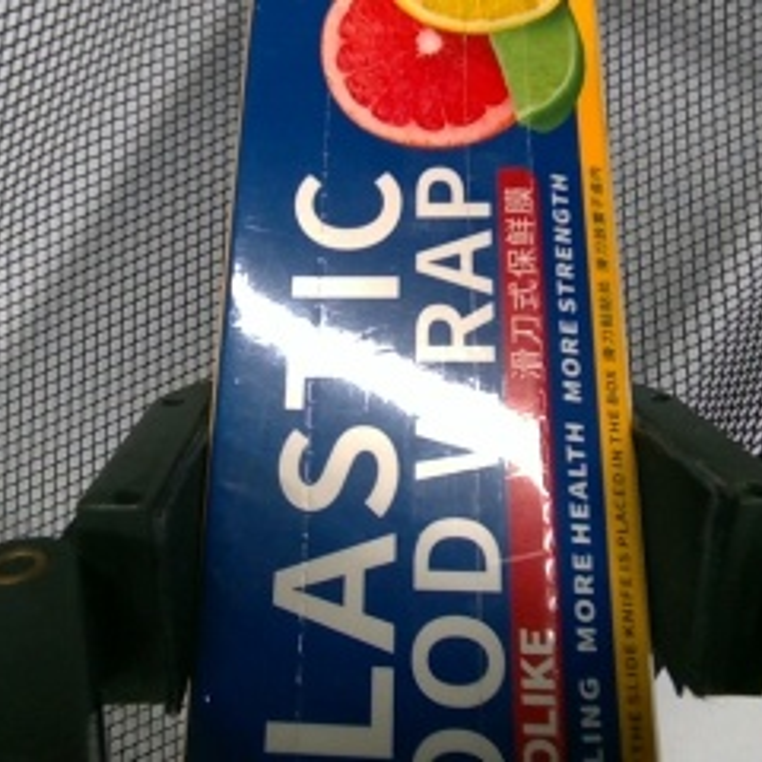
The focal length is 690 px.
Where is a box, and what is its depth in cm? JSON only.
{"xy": [423, 601], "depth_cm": 8.0}
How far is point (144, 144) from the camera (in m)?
0.20
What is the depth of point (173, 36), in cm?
19.7
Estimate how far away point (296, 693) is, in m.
0.08
